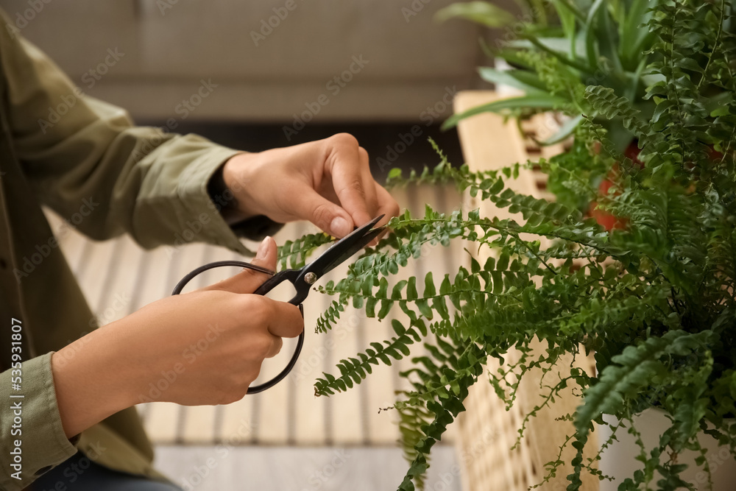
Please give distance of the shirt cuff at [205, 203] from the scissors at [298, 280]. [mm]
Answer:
133
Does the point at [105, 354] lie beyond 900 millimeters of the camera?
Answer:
no
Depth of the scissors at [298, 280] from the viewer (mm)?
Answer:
539
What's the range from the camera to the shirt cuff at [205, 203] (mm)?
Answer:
644
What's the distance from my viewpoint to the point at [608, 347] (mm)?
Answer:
464
